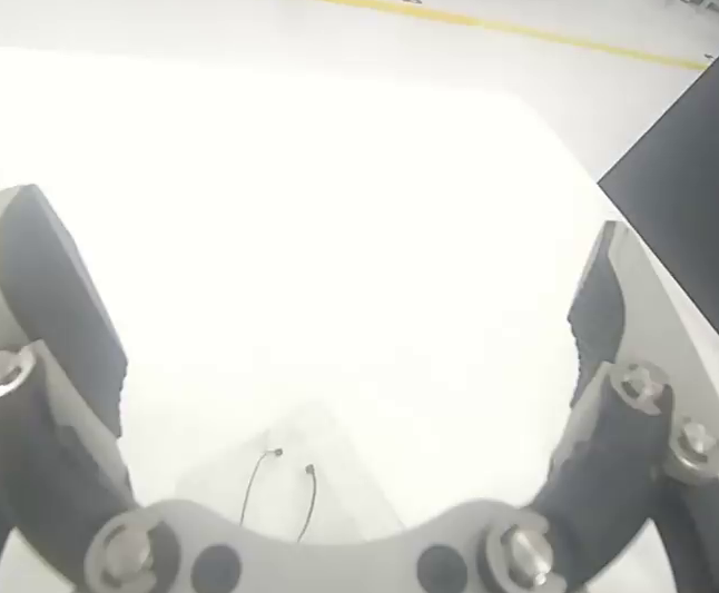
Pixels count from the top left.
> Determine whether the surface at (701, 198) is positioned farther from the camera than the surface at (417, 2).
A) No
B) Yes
A) No
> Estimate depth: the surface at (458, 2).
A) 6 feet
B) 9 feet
B) 9 feet
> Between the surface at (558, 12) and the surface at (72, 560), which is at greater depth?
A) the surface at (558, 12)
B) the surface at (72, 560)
A) the surface at (558, 12)
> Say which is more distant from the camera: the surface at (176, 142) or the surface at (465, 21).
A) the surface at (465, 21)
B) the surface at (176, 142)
A) the surface at (465, 21)
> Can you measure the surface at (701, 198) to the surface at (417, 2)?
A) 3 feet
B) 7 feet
B) 7 feet
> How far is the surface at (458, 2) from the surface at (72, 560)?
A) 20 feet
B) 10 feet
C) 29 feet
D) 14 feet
B) 10 feet
